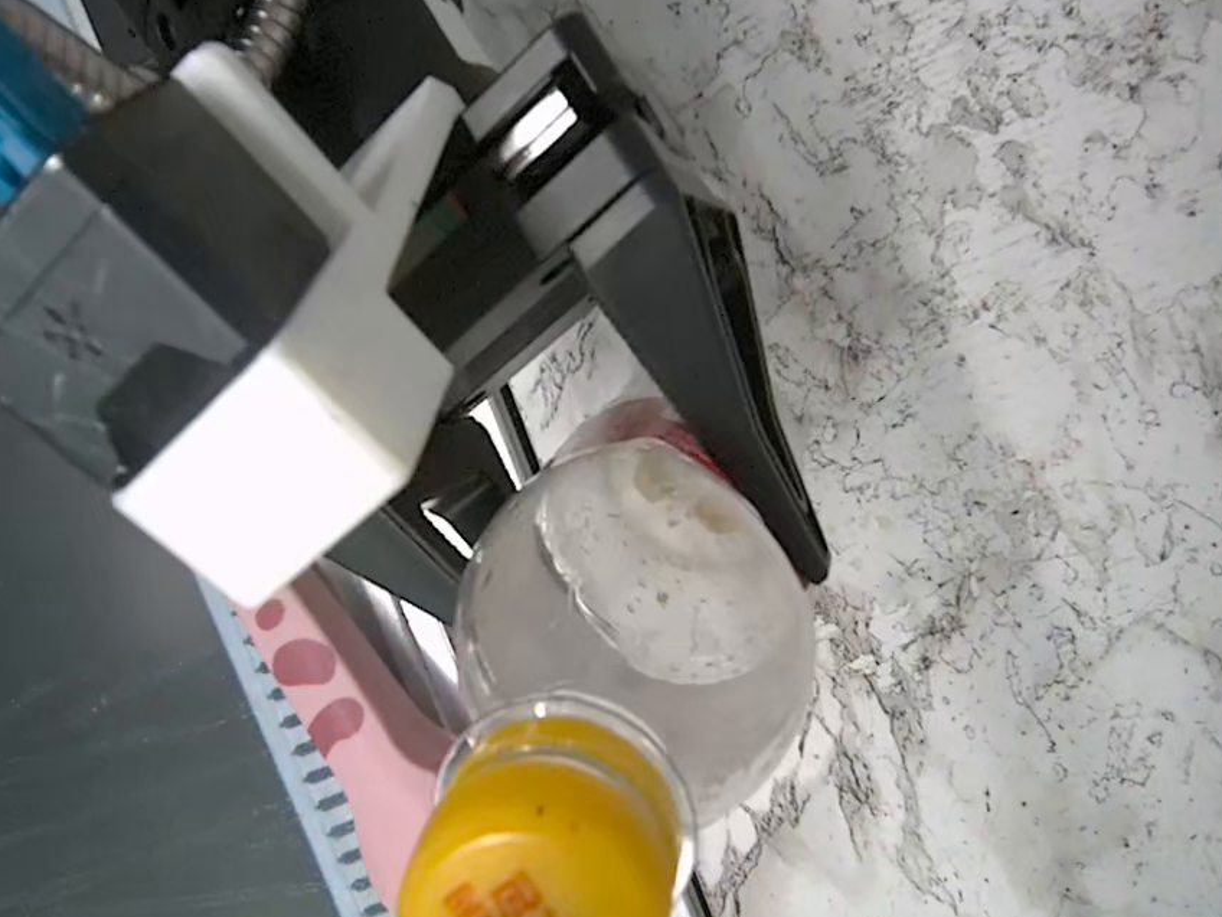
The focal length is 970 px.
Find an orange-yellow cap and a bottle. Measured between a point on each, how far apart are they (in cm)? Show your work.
Orange-yellow cap: at (536, 901), depth ~ 9.5 cm
Bottle: at (631, 613), depth ~ 15.3 cm
Offset in the image plane ~ 2.6 cm
Depth offset = 15.3 - 9.5 = 5.8 cm
Straight-line distance = sqrt(offset in the image plane**2 + depth offset**2) = sqrt(2.6**2 + 5.8**2) = 6.4 cm
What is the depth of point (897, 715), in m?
0.35
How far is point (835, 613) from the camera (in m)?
0.34
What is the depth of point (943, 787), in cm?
35.1
